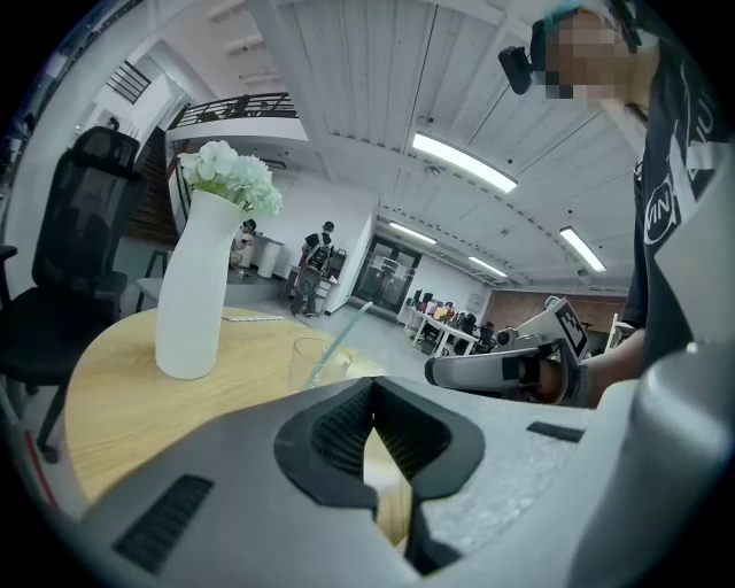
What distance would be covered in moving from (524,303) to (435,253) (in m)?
3.167

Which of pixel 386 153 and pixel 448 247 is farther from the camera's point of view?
pixel 448 247

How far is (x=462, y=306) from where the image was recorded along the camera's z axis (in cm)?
503.8

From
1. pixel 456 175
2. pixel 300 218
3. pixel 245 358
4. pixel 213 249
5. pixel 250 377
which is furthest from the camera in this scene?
pixel 300 218

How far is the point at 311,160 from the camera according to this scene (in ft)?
9.948

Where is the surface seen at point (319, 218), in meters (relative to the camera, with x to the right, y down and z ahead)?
(-1.065, -1.585, 3.501)

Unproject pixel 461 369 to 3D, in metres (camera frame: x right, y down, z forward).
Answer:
(0.075, 0.063, 0.126)

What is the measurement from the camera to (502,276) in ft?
14.823

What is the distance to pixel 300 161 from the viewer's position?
3.174m

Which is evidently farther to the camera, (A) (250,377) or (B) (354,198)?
(B) (354,198)

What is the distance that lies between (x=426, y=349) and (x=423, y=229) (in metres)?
3.009

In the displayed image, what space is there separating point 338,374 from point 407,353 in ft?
10.555

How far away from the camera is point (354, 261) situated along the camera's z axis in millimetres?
3906

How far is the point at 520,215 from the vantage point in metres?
2.218

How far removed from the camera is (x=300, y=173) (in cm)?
344.1

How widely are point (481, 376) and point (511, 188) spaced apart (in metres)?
2.347

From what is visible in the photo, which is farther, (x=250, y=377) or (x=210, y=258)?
(x=250, y=377)

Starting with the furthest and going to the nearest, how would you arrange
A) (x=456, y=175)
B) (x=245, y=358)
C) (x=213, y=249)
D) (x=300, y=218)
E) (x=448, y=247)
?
1. (x=448, y=247)
2. (x=300, y=218)
3. (x=456, y=175)
4. (x=245, y=358)
5. (x=213, y=249)

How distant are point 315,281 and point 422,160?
2.575 metres

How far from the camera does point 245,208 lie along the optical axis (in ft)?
0.638

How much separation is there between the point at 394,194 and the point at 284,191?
250.4cm

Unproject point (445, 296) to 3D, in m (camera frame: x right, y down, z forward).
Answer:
(2.284, 0.139, 5.001)

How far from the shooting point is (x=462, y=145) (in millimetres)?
1605
